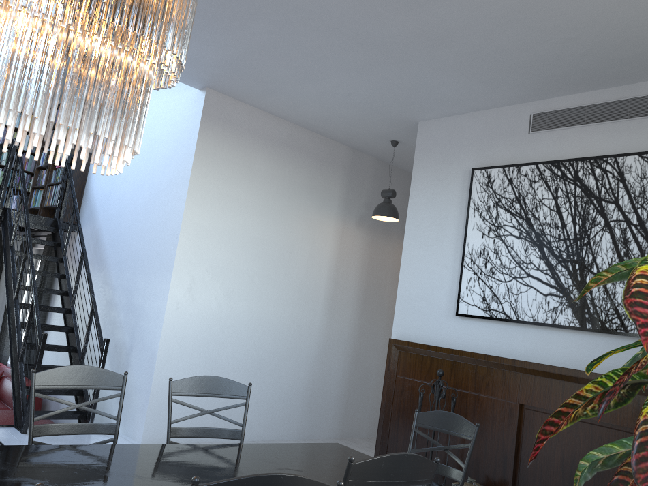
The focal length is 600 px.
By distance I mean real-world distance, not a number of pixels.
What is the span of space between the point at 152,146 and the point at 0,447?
4568 millimetres

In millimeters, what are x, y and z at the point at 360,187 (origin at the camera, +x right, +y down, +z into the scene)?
(428, -664, 7148)

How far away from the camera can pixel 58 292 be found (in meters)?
6.44

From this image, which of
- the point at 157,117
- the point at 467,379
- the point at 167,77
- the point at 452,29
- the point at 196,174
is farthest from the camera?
the point at 157,117

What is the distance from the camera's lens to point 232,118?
19.4 feet

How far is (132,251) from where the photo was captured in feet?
20.3

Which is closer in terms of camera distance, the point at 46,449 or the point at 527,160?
the point at 46,449

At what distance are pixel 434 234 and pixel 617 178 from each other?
5.33 ft

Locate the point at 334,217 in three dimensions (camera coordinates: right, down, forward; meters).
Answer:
(0.12, -0.29, 6.87)

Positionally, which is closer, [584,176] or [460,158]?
[584,176]

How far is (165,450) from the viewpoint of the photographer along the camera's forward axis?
2475 mm

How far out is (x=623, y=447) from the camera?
9.66ft

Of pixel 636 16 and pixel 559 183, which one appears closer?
pixel 636 16

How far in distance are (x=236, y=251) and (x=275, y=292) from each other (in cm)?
65

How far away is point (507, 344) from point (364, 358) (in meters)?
2.73

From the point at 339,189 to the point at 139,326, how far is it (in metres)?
2.66

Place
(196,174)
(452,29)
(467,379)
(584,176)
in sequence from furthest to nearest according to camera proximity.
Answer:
1. (196,174)
2. (467,379)
3. (584,176)
4. (452,29)

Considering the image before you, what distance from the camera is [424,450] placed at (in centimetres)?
303

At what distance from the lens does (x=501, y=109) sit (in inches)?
204

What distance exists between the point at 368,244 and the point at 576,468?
11.8 ft

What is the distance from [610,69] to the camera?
4.22 m

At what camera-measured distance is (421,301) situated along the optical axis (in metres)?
5.41

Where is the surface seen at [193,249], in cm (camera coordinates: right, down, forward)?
(-123, 6, 565)
